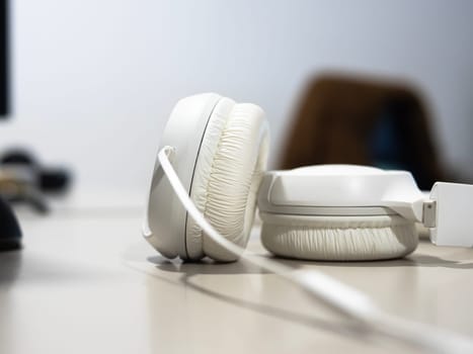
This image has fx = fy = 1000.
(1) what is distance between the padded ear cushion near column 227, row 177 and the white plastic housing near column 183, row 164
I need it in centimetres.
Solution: roughly 2.0 centimetres
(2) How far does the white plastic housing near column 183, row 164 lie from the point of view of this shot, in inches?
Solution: roughly 17.5 inches
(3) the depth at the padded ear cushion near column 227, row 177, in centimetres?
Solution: roughly 44.4 centimetres
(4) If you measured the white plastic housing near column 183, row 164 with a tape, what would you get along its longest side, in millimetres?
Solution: roughly 71 millimetres
